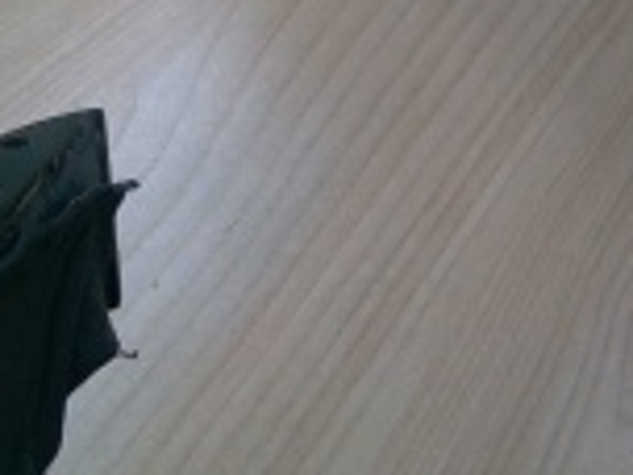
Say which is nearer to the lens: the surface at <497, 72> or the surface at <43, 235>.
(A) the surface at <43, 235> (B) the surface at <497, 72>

A

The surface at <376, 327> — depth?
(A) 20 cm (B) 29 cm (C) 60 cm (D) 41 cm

A

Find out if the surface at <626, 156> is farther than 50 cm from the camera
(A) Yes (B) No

B

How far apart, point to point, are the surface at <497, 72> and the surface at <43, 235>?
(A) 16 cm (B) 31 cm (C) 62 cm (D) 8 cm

A

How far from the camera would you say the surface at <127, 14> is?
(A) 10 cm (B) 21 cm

B

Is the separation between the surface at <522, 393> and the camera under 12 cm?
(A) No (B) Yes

A

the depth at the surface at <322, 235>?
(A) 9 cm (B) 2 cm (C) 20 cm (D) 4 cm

C

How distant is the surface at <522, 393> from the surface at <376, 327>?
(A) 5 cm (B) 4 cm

B

